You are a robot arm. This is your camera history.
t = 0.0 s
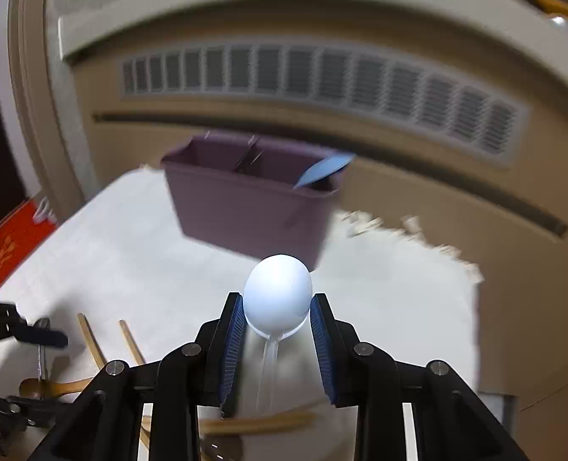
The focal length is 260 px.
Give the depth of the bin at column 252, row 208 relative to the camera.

9.6 inches

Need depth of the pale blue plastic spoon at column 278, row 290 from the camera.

4.3 inches

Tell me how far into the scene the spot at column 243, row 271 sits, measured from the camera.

10.9 inches

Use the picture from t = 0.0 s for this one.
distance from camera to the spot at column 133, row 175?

16.5 inches

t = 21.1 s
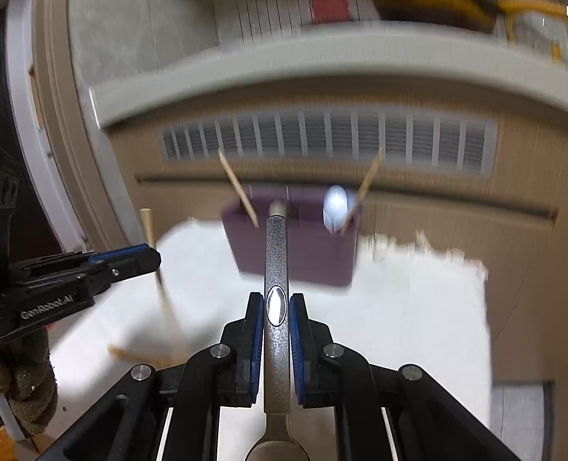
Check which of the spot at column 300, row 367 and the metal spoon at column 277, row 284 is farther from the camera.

the metal spoon at column 277, row 284

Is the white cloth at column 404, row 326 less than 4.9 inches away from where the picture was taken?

no

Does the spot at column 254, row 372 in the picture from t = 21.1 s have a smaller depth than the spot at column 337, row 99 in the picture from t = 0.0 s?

yes

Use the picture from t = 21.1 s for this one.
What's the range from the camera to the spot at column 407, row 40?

8.4 inches

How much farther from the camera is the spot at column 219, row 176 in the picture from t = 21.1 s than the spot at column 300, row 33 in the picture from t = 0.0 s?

9.9 inches

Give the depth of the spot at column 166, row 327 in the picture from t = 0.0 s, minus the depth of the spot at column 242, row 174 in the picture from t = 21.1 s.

-8.9 inches

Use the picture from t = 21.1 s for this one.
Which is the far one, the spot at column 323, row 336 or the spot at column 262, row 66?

the spot at column 262, row 66

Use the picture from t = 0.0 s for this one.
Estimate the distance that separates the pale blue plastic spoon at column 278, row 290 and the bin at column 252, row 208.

5.7 inches

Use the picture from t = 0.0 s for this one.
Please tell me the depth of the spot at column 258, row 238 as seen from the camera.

10.6 inches

